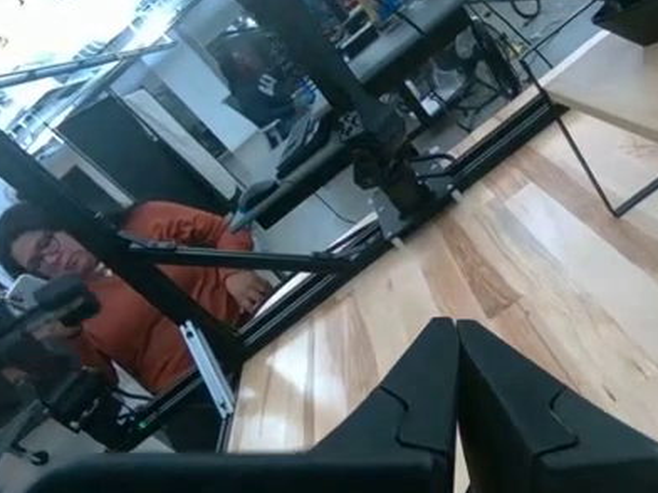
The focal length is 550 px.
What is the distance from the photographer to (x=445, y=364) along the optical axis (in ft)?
0.266

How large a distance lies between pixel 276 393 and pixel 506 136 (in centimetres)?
46.9

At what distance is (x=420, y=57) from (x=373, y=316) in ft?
2.522

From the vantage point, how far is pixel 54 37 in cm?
422.3

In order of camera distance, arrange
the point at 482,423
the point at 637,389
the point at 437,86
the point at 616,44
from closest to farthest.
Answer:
the point at 482,423 → the point at 637,389 → the point at 616,44 → the point at 437,86

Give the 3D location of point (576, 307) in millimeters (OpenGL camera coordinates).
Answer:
(208, -52, -430)

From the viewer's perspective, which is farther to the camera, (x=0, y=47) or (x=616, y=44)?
(x=0, y=47)

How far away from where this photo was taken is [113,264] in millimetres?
760

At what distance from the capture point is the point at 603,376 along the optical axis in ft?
1.187

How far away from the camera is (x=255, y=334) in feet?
2.767

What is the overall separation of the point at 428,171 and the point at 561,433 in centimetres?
74.5

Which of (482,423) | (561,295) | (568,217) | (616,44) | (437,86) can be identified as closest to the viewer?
(482,423)

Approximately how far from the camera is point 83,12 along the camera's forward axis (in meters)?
4.248

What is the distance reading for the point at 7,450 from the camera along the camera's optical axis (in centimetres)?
350.5

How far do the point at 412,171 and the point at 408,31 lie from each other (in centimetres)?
66.9

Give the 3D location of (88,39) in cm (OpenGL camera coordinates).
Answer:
(-178.3, 155.6, -431.7)

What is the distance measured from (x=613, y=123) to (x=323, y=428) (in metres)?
0.408

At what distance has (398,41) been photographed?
1260 millimetres

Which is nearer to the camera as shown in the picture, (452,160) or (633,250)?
(633,250)

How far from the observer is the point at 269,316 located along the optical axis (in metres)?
0.859

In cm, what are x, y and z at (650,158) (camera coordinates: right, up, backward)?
(32.2, 8.9, -50.2)

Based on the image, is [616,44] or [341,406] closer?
[616,44]

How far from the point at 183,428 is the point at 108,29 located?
4.214 metres
